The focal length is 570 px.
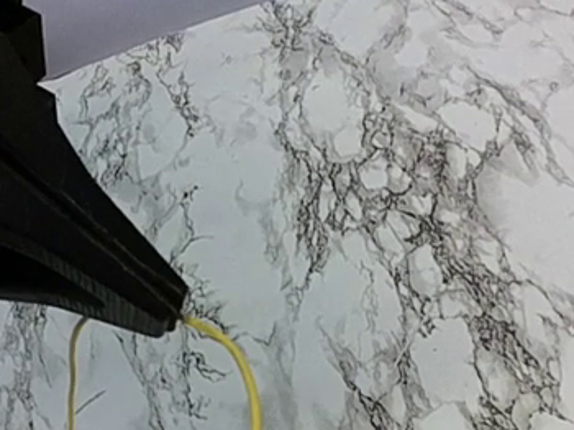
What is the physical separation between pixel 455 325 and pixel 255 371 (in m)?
0.134

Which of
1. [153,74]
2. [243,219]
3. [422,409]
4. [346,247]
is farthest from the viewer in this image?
[153,74]

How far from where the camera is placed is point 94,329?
0.402 m

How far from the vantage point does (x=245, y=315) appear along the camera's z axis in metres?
0.386

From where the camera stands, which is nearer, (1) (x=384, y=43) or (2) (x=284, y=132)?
(2) (x=284, y=132)

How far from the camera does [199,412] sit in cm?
34.8

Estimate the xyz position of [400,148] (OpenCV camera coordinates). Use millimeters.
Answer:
(92, -54, 449)

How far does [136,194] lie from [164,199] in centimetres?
2.9

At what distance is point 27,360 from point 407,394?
0.933 ft

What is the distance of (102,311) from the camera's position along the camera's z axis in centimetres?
12.6

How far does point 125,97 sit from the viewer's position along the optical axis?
56.6 cm

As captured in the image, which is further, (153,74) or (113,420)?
(153,74)

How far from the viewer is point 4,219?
0.341ft

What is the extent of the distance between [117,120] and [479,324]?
388mm

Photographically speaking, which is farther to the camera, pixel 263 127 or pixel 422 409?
pixel 263 127

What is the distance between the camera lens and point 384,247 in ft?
1.304

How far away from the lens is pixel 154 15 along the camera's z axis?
0.655 m

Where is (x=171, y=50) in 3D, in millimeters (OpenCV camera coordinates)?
(-123, -183, 599)

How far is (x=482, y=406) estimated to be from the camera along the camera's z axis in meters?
0.318

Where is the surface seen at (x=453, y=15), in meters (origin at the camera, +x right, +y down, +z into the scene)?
(0.173, -0.203, 0.542)

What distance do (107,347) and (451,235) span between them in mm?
262

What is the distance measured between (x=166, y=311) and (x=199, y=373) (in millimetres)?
261

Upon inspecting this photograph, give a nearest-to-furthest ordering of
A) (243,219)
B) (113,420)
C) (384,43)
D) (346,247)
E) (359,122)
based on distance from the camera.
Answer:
(113,420) → (346,247) → (243,219) → (359,122) → (384,43)
